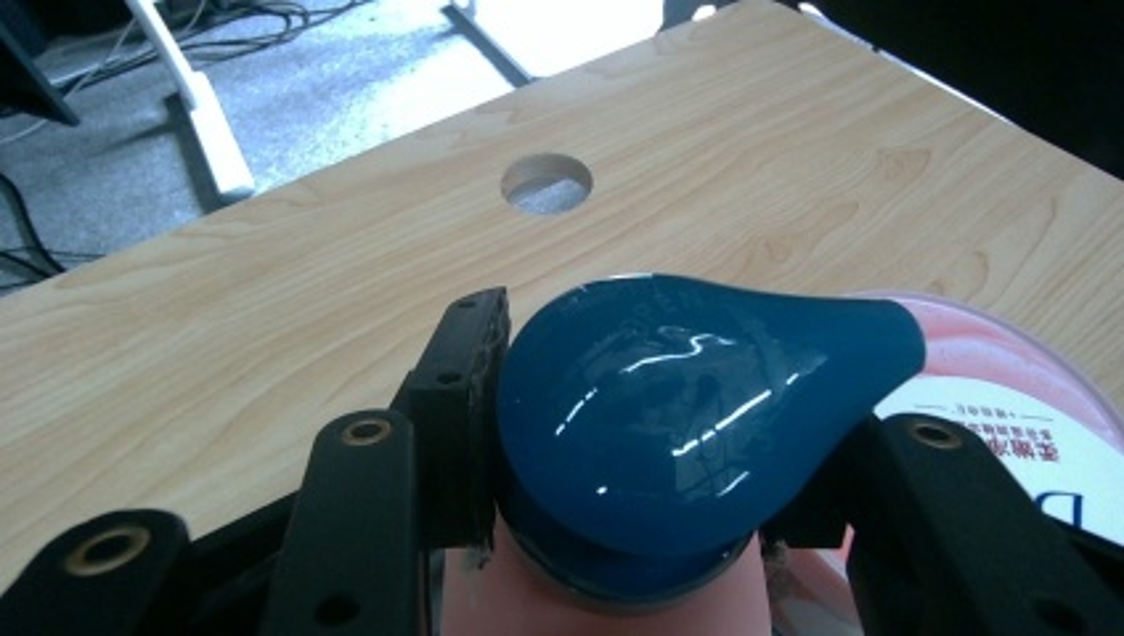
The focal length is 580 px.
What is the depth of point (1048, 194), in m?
0.300
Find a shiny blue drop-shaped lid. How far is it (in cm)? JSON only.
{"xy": [687, 388], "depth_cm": 7.3}
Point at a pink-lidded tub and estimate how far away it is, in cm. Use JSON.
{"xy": [998, 382], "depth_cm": 15.4}
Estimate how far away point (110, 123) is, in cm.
136.8
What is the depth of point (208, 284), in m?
0.276
